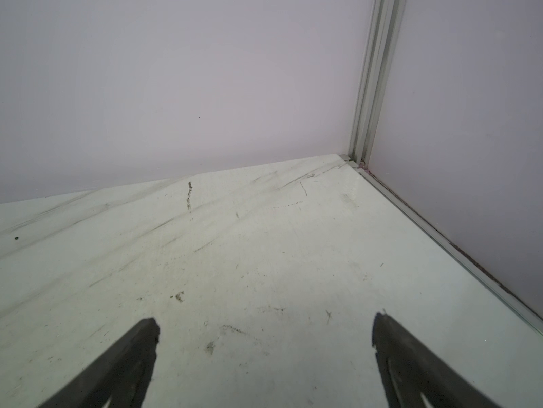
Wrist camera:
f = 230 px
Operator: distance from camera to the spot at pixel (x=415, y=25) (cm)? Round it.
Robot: ~33 centimeters
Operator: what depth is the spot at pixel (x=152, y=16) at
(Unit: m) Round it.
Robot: ~0.29 meters
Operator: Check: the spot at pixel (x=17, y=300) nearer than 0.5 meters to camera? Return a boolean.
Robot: True
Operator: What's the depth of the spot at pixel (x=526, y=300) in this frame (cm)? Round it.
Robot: ~26 centimeters
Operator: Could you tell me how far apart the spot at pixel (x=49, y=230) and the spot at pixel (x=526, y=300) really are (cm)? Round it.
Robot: ~56 centimeters
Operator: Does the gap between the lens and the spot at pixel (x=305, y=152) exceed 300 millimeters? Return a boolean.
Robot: True
